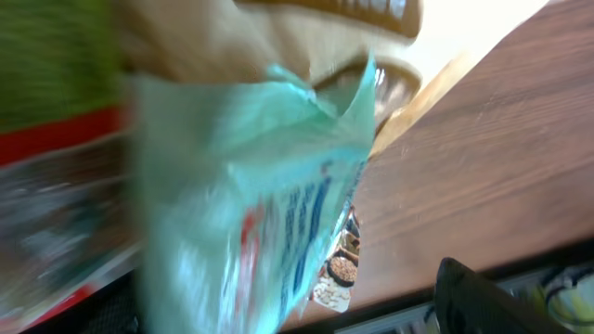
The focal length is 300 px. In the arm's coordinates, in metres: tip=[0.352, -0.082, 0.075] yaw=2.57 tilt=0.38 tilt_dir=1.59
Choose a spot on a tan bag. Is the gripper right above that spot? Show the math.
Tan bag: pixel (428, 32)
Going straight down, the gripper lands at: (262, 125)
Error right in the picture ≈ 0.078 m
Error up in the picture ≈ 0.042 m
Picture right, in the arm's axes = (cos(yaw), sin(yaw)) = (cos(2.57), sin(2.57)) = (-0.841, 0.541)
Picture up, in the arm's axes = (-sin(yaw), cos(yaw)) = (-0.541, -0.841)
Move = error right · picture right + error up · picture up = 0.078 · (-0.841, 0.541) + 0.042 · (-0.541, -0.841) = (-0.088, 0.007) m
Target = tip + move = (0.352, -0.082) + (-0.088, 0.007) = (0.264, -0.075) m
Distance to move = √((-0.088)² + 0.007²) = 0.088 m
Lined up (within 0.02 m)? 0.088 ≥ 0.02, so no
